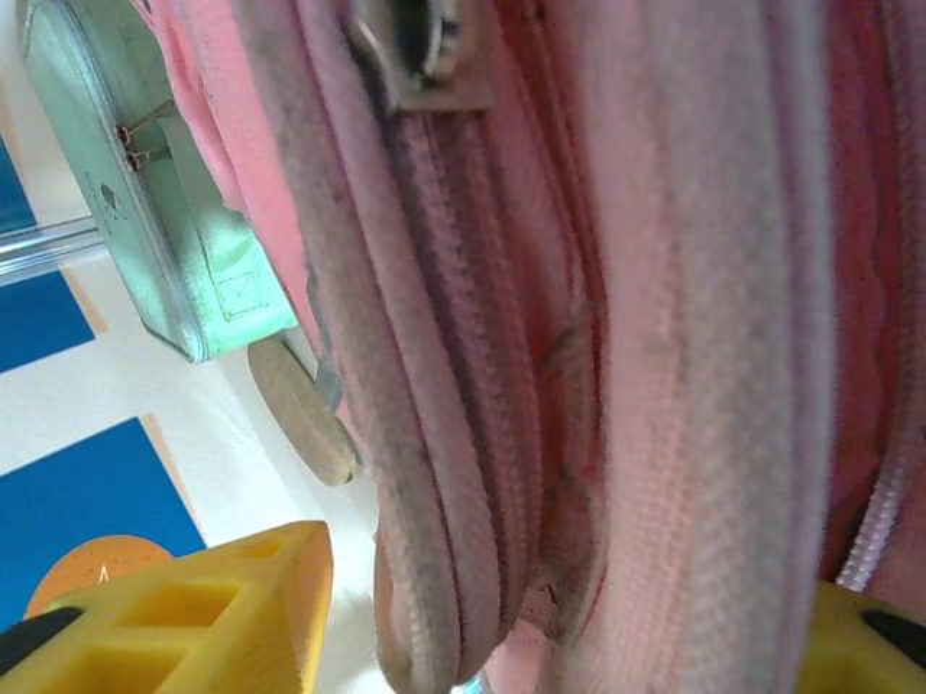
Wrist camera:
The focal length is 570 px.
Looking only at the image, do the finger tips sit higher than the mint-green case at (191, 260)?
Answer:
no
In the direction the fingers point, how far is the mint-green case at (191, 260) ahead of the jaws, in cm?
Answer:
30.0 cm
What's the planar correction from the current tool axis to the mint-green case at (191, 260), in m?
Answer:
0.188 m to the left / 0.048 m down
